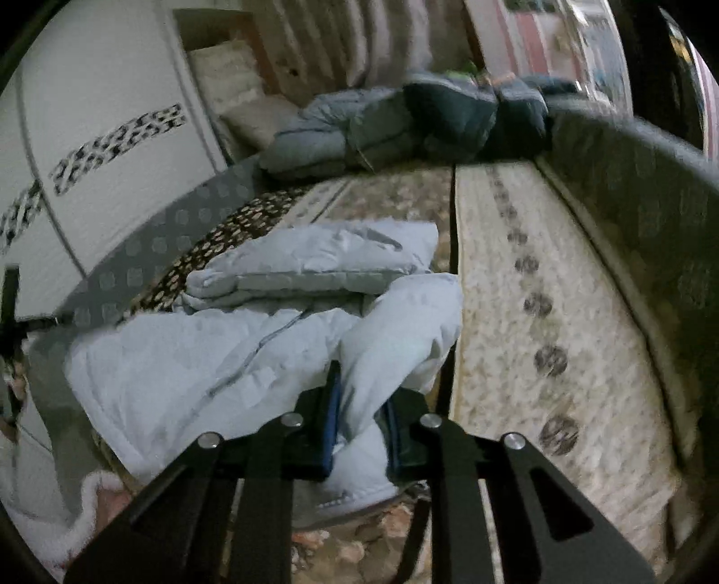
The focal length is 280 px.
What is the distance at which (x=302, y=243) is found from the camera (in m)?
0.437

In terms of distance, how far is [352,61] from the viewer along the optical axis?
1.444m

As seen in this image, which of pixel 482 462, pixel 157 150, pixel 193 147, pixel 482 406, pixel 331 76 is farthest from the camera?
pixel 331 76

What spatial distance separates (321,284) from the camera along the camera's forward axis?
37.1 cm

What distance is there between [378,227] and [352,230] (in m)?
0.043

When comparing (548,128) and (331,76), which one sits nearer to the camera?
(548,128)

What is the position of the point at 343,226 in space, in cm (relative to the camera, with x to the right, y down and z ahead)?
(-3.2, -11.1, 45.6)

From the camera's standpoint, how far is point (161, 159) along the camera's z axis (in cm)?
106.6

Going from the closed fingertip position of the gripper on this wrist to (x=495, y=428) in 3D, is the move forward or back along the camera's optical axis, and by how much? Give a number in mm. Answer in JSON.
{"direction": "forward", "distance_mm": 117}

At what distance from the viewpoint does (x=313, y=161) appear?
118.6cm

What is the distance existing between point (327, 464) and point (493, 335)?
0.336 metres

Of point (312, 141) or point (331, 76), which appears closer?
point (312, 141)

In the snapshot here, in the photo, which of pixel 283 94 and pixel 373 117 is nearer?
pixel 373 117

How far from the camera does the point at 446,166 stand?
2.993 ft

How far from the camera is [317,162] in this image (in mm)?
1184

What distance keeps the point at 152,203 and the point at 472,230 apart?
1.467m

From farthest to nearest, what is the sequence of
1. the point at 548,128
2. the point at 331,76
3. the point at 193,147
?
the point at 331,76
the point at 193,147
the point at 548,128

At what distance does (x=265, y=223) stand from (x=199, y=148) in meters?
0.935

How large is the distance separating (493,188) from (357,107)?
34.48 inches

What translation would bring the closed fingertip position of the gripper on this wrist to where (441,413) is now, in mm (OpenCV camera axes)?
(90, 101, 153)

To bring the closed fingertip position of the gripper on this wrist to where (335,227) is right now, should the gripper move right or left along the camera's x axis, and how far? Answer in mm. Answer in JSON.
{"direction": "left", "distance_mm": 47}

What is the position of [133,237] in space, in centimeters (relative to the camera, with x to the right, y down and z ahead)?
(-94.5, -22.4, 83.1)

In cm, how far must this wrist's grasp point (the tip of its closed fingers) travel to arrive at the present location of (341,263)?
25.5

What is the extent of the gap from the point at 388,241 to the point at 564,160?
73.1 centimetres

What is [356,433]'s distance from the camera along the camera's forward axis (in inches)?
3.35

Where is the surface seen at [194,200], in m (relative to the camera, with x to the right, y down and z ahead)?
(-0.797, -0.436, 1.085)

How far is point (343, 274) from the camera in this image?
0.358m
